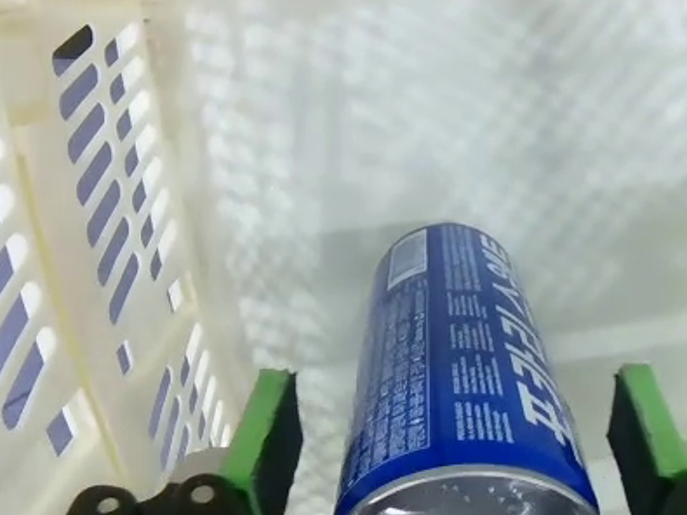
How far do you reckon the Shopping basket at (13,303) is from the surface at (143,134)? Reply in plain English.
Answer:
Around 8.7 cm, point to point.
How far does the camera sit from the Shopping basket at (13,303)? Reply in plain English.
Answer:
It's about 12.4 cm away.
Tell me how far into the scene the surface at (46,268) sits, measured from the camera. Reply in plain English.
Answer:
About 13.7 cm.
